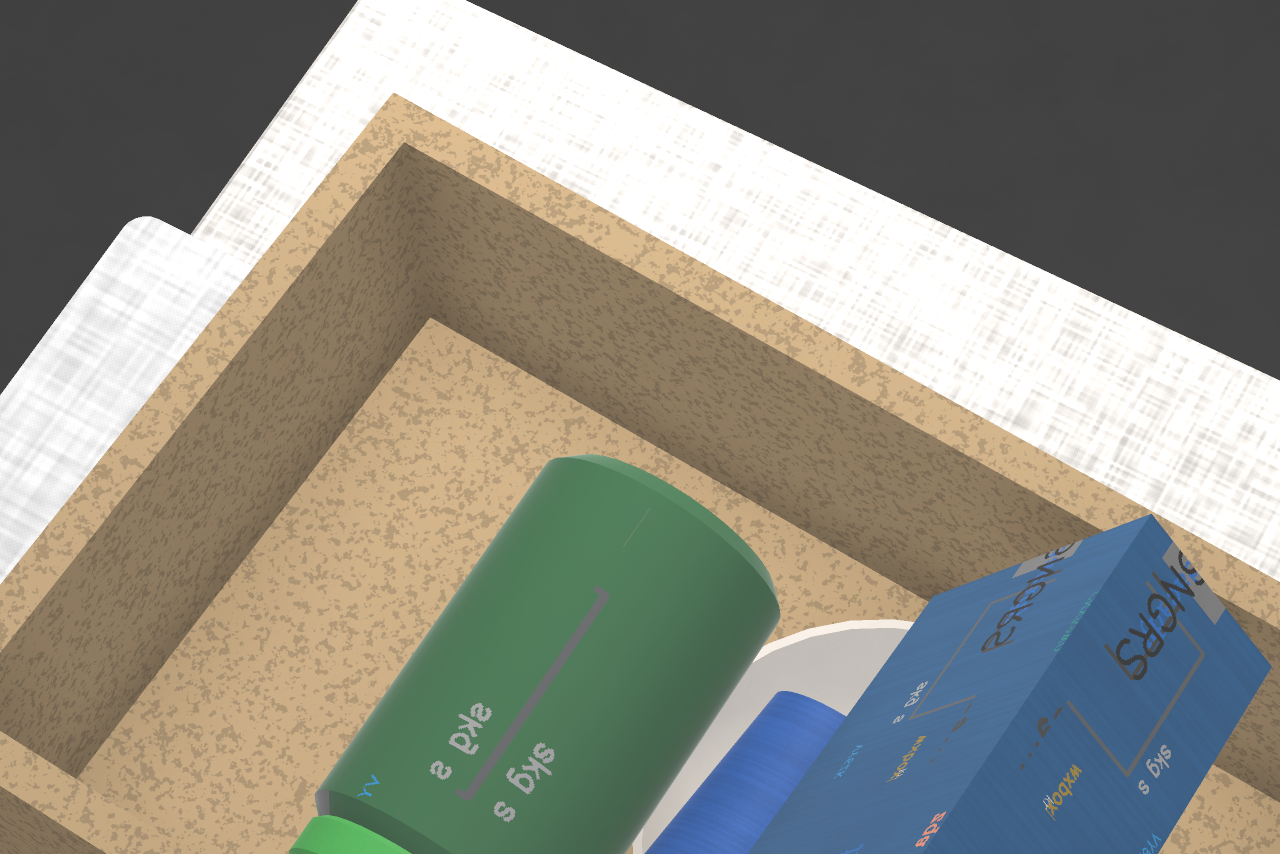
I'd like the distance from the camera to the point at (606, 402). Use m.
Roughly 1.20 m

Would you say the point at (766, 79) or the point at (679, 476) is farther from the camera?
The point at (766, 79)

Which is further into the scene, the point at (681, 697) or the point at (300, 59)?
The point at (300, 59)

